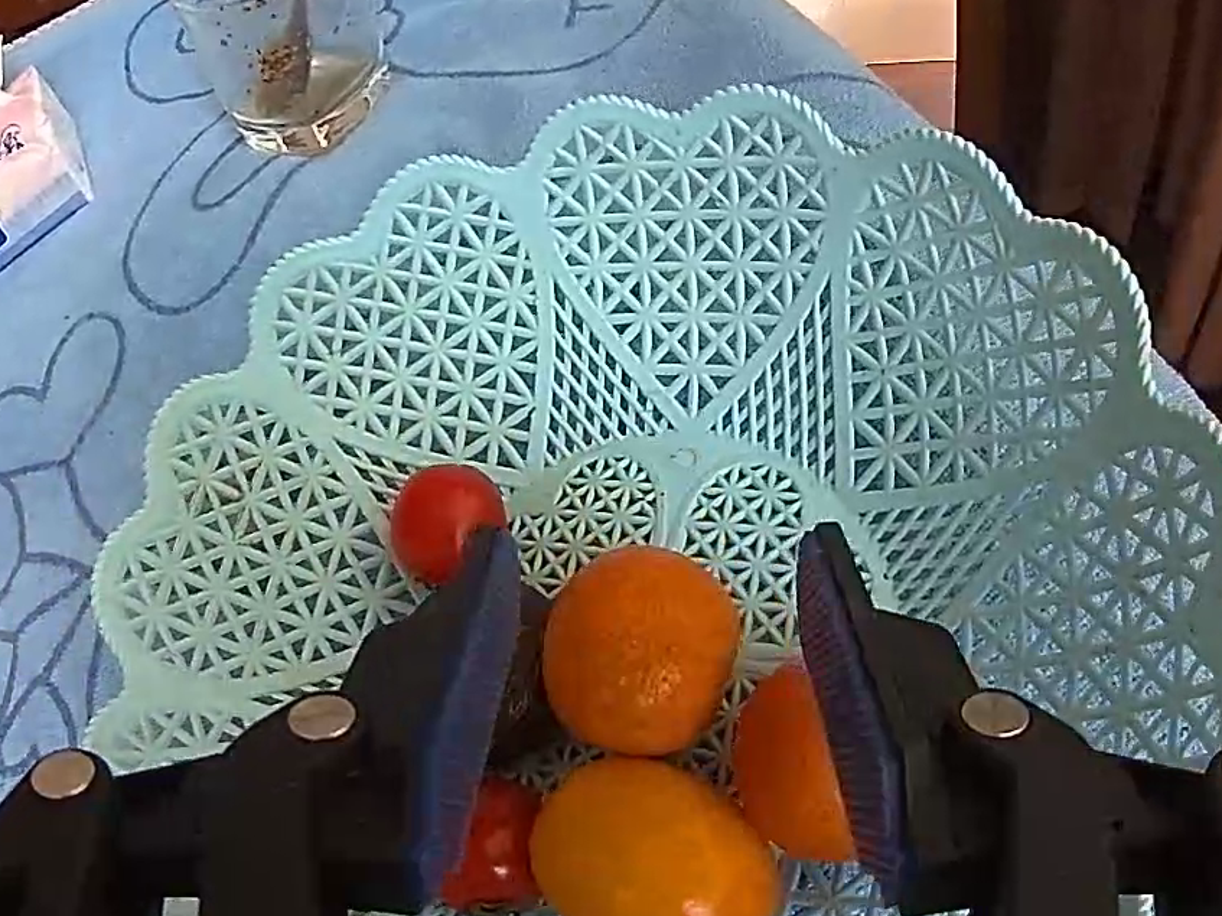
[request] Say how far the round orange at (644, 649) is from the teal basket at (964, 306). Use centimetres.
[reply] Best guess: 8.9 centimetres.
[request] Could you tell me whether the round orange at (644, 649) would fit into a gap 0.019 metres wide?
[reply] no
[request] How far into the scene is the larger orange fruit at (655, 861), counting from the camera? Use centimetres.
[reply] The larger orange fruit at (655, 861) sits about 12.1 centimetres away.
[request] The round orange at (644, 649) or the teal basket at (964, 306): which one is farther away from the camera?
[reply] The teal basket sits farther back.
